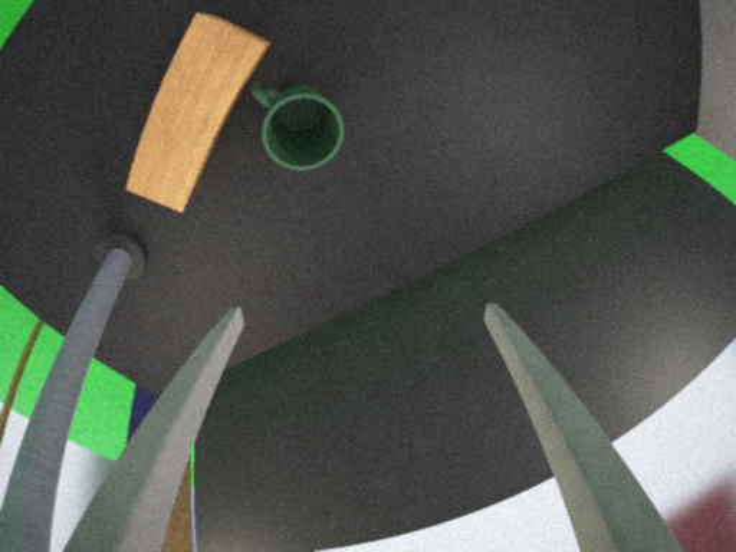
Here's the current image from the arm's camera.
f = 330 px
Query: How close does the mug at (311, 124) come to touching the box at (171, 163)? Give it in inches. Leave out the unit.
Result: 0.3
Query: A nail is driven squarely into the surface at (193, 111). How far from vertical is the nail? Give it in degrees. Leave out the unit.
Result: 0
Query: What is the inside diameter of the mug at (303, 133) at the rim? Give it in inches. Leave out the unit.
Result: 2.7
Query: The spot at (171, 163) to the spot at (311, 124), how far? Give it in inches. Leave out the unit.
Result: 6.8
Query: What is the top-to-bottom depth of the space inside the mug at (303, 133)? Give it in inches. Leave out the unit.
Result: 3.9
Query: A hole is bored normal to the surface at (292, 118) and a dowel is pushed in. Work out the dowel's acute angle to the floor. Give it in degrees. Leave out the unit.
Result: 90
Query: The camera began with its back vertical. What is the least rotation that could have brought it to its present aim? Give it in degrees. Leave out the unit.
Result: 46
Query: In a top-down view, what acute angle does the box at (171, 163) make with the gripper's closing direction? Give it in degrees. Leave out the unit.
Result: 53
